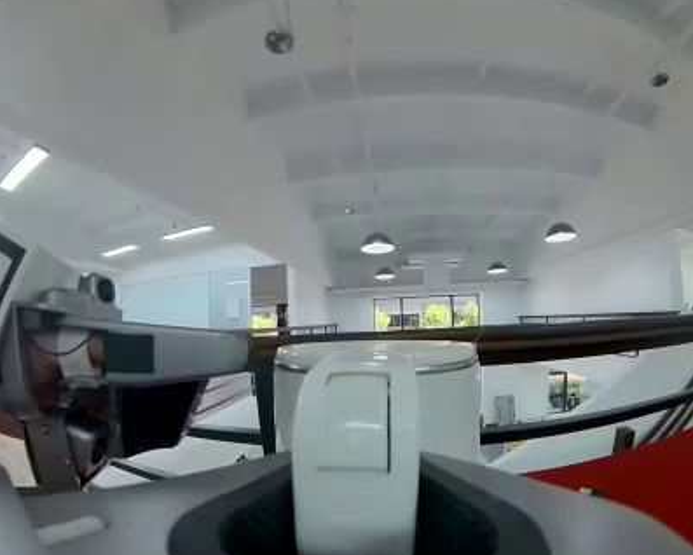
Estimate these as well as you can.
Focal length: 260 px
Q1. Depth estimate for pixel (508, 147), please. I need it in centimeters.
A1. 361.0

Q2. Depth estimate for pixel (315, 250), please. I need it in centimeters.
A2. 628.5

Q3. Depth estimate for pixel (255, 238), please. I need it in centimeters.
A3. 362.5

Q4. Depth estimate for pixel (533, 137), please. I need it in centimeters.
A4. 325.6

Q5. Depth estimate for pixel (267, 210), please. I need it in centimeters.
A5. 393.9

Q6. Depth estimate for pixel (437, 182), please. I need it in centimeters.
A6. 475.3

